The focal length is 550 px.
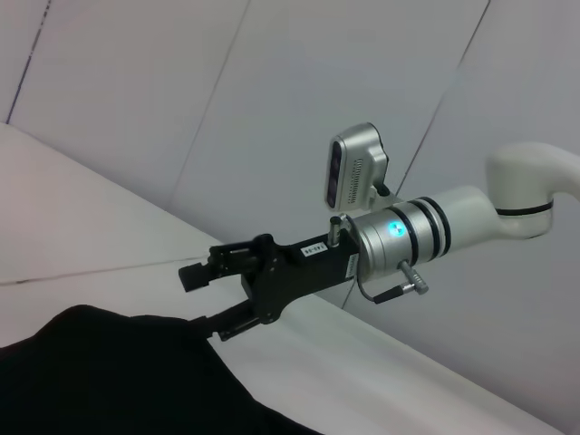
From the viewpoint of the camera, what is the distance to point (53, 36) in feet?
3.43

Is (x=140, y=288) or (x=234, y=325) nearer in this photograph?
(x=234, y=325)

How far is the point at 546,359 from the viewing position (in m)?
0.83

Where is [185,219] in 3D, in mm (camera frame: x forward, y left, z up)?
(1012, 180, 2)

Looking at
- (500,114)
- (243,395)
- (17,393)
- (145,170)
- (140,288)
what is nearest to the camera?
(17,393)

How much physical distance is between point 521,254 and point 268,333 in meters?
0.42

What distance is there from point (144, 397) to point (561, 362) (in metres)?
0.66

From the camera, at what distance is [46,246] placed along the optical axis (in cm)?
62.2

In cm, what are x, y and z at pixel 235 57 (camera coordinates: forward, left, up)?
(95.9, 8.4, 28.3)

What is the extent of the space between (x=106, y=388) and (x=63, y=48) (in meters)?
0.82

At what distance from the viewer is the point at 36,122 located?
1075 millimetres

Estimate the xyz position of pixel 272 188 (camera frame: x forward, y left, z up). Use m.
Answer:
(0.953, 0.019, 0.057)

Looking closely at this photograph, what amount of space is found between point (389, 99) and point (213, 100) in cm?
30.7

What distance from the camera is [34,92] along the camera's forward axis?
1068 mm

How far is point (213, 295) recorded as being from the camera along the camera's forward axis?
0.70 meters

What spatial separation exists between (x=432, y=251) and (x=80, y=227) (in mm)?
460

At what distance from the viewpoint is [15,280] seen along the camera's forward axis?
51.7 cm

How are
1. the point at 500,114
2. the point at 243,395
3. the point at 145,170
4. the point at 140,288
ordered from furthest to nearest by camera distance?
the point at 145,170, the point at 500,114, the point at 140,288, the point at 243,395

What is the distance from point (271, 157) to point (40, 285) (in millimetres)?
501

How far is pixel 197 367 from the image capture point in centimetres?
47.8

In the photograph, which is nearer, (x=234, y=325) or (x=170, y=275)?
(x=234, y=325)

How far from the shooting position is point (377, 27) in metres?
0.89

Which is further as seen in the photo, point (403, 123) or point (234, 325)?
point (403, 123)
